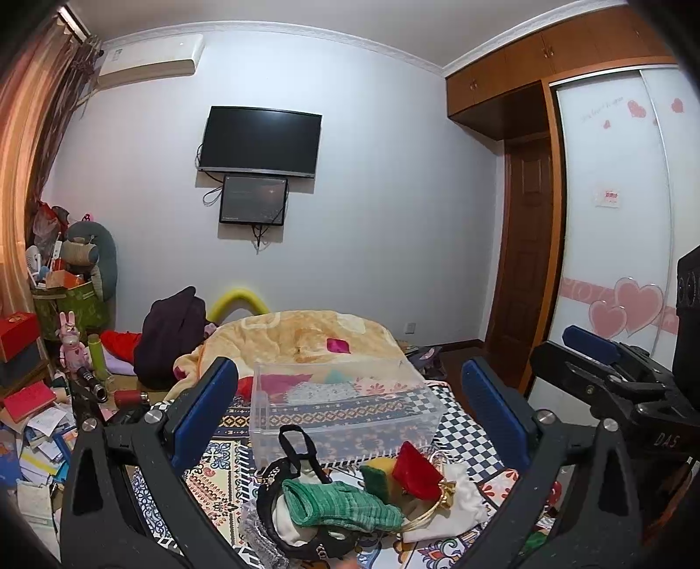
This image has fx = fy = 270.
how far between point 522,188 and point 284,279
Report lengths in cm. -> 209.8 cm
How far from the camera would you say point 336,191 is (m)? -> 1.687 m
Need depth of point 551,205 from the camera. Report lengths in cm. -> 161.3 cm
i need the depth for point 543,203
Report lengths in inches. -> 66.9 in
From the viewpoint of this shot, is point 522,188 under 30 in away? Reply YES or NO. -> NO
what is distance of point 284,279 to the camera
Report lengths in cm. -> 168.6 cm
